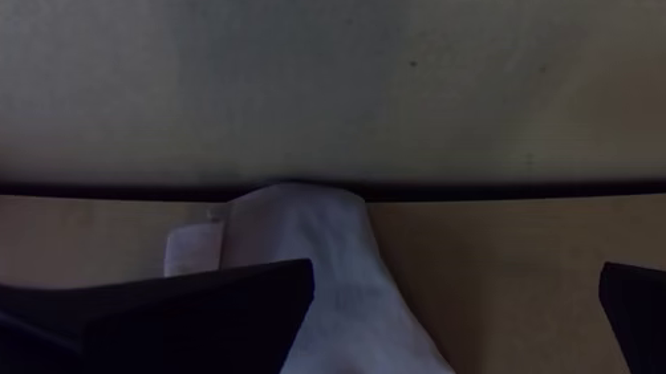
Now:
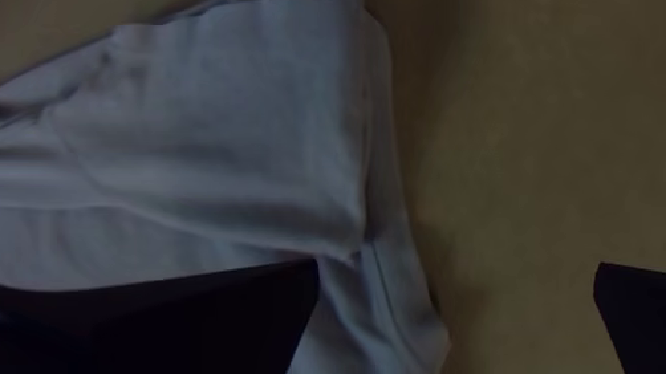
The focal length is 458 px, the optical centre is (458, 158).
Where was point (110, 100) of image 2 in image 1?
out of view
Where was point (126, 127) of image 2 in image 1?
out of view
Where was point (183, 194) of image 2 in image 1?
out of view
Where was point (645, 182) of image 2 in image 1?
out of view
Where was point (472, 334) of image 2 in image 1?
out of view
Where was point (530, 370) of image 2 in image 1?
out of view
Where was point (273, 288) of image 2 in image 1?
on the gripper
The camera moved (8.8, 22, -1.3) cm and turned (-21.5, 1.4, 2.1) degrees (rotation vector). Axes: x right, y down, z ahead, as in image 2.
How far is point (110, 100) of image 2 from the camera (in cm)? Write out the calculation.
Match in image 1: out of view, so can't triangulate
Estimated depth: about 19.9 cm
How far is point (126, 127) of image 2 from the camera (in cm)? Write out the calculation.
Match in image 1: out of view, so can't triangulate
Estimated depth: about 19.7 cm
